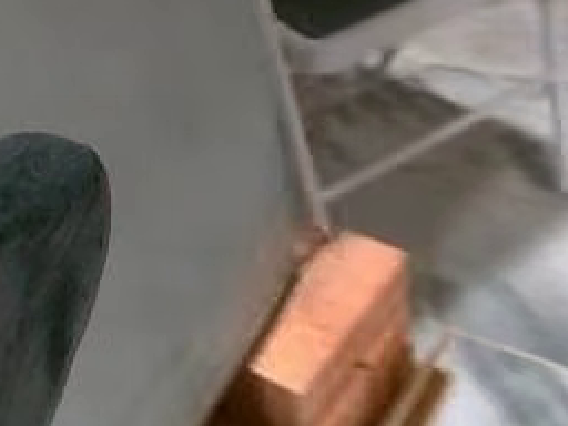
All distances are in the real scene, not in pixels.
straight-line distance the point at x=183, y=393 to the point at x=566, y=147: 0.671 m
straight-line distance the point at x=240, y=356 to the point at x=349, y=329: 0.112 m
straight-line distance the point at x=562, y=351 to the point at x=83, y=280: 1.000 m
